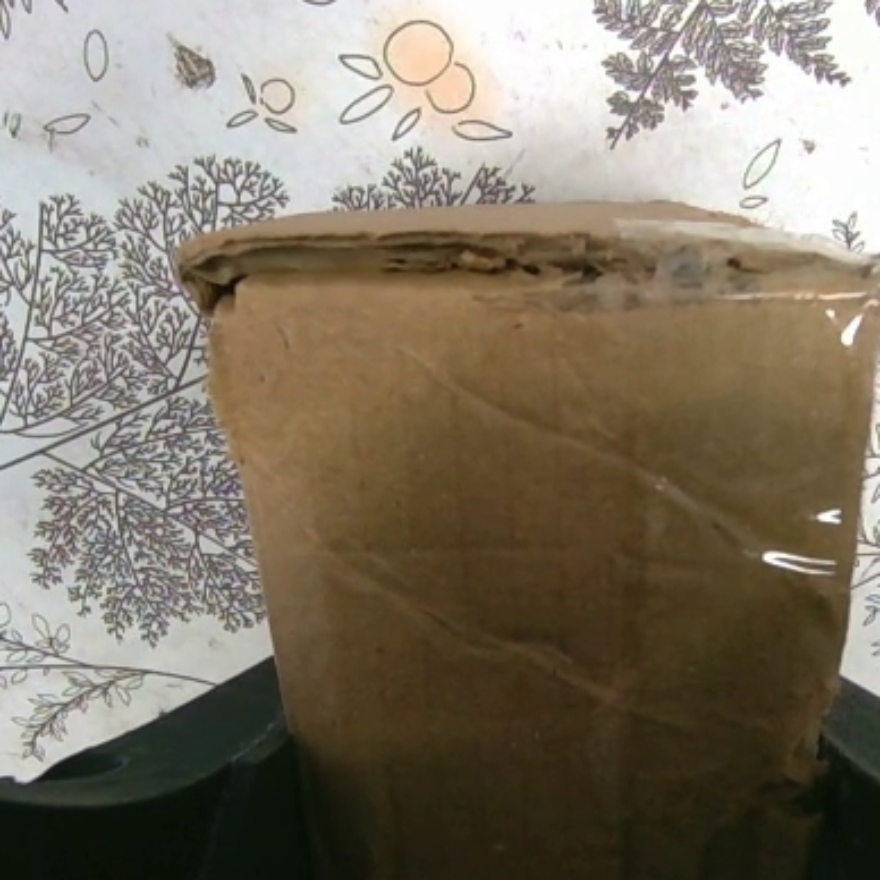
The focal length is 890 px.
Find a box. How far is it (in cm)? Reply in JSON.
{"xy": [550, 441], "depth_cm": 6.9}
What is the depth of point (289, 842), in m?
0.077
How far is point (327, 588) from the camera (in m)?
0.075
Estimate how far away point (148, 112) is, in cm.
14.7
